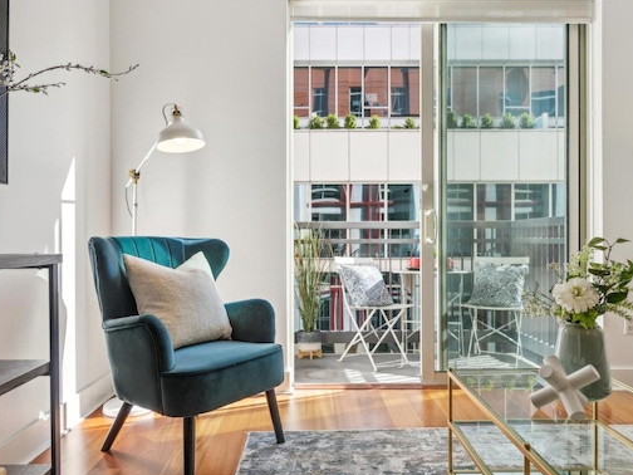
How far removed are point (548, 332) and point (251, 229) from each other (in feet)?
6.35

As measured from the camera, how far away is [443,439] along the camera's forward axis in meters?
2.42

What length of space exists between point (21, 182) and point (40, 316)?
1.93ft

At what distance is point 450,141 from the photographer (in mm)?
3410

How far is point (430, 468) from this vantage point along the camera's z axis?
2107mm

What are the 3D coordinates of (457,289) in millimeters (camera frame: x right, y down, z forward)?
(891, 330, 3433)

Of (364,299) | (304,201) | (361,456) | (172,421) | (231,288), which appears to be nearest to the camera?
(361,456)

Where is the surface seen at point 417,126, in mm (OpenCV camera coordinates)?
(956, -1055, 5123)

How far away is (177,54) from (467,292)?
233 centimetres

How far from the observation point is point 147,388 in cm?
198

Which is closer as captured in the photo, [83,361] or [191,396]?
[191,396]

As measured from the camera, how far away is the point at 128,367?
205 centimetres

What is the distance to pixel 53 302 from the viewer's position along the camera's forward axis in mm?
1641

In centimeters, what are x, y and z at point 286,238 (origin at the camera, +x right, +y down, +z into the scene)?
(-18, 0, 327)

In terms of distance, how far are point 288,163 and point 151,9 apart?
1.25 m

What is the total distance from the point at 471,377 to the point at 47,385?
1.81m

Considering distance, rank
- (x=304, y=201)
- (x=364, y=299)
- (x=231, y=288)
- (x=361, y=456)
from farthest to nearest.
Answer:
(x=304, y=201)
(x=364, y=299)
(x=231, y=288)
(x=361, y=456)

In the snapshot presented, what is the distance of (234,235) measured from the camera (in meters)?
3.24

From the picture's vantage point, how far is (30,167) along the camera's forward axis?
2212 millimetres

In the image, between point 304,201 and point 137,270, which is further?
point 304,201

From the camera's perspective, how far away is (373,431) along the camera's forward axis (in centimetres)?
253

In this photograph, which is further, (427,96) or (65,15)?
(427,96)

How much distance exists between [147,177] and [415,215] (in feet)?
8.81
